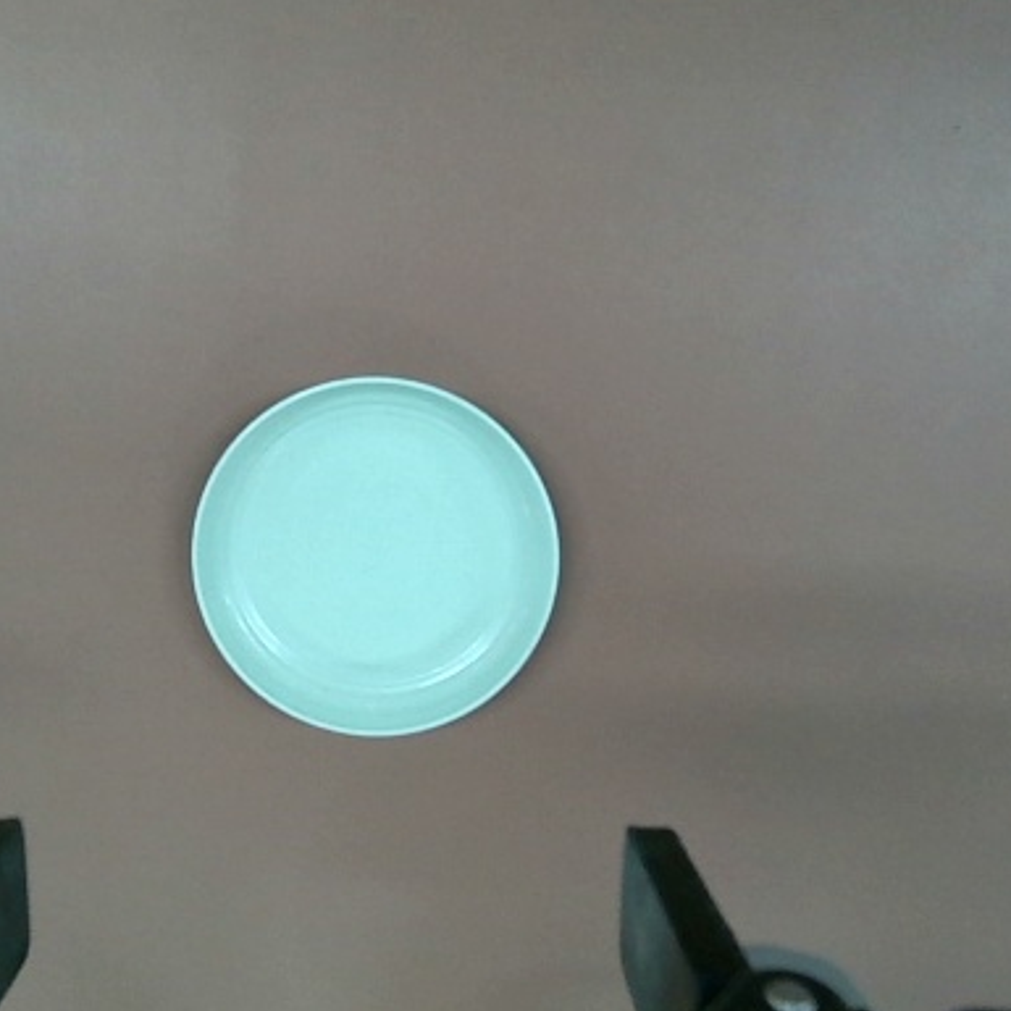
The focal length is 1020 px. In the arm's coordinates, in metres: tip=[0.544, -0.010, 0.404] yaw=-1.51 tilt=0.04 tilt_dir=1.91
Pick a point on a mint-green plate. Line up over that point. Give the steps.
Mint-green plate: pixel (376, 558)
Spot straight below the gripper: (400, 495)
Error right in the image ≈ -0.014 m
Error up in the image ≈ -0.035 m
Image right, in the arm's axes = (cos(yaw), sin(yaw)) = (cos(-1.51), sin(-1.51)) = (0.061, -0.998)
Image up, in the arm's axes = (-sin(yaw), cos(yaw)) = (0.998, 0.061)
Move = error right * image right + error up * image up = -0.014 * (0.061, -0.998) + (-0.035) * (0.998, 0.061) = (-0.036, 0.012) m
New position = tip + move = (0.544, -0.010) + (-0.036, 0.012) = (0.508, 0.002) m
Length of the move = sqrt((-0.036)^2 + 0.012^2) = 0.038 m
Already lined up (within 0.02 m)? 0.038 >= 0.02, so no
